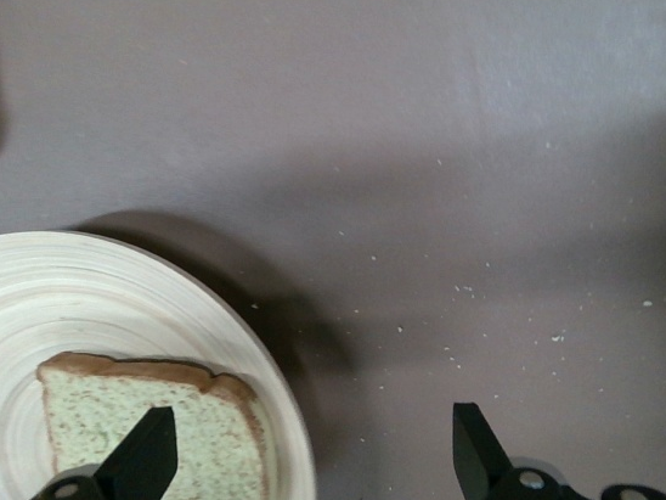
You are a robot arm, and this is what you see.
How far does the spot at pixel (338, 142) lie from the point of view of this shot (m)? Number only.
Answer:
0.255
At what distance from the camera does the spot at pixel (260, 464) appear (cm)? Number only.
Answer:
25.9
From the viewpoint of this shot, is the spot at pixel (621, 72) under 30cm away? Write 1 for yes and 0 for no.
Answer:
1
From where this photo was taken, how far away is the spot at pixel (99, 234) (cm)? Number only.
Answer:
30.7
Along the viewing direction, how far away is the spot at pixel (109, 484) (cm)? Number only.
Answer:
11.5
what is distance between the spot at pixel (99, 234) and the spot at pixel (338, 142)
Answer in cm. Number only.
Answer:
17.0
